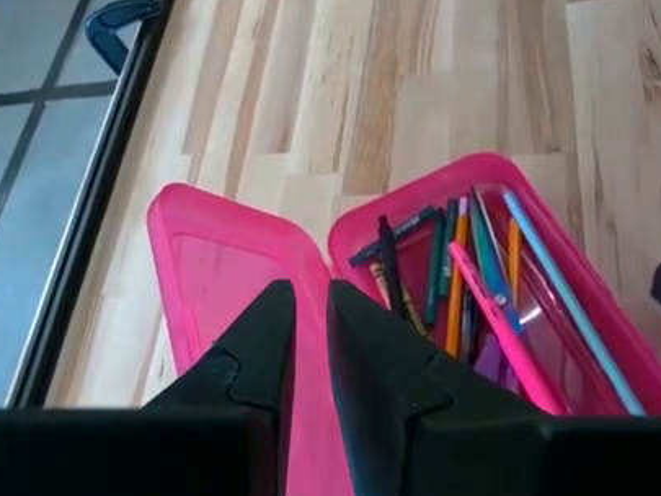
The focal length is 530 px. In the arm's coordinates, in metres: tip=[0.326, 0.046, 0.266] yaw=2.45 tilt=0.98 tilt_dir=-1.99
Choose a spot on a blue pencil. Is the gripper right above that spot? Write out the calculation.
Blue pencil: at (585, 327)
Going straight down, the gripper lands at: (452, 474)
Offset right in the image ≈ 0.091 m
Offset up in the image ≈ 0.072 m
Image right, in the arm's axes = (cos(yaw), sin(yaw)) = (cos(2.45), sin(2.45)) = (-0.770, 0.638)
Image up, in the arm's axes = (-sin(yaw), cos(yaw)) = (-0.638, -0.770)
Move = offset right × image right + offset up × image up = 0.091 × (-0.770, 0.638) + 0.072 × (-0.638, -0.770) = (-0.116, 0.003) m
Goal = tip + move = (0.326, 0.046) + (-0.116, 0.003) = (0.210, 0.049) m
Distance to move = √((-0.116)² + 0.003²) = 0.116 m
Lined up (within 0.02 m)? 0.116 ≥ 0.02, so no
